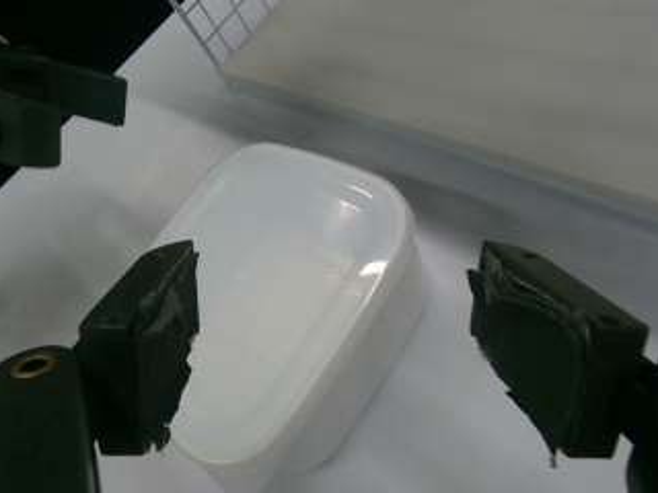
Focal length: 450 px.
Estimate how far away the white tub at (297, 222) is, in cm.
16.6
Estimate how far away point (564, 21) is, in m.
0.236
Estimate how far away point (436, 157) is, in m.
0.248
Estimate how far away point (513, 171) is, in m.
0.220
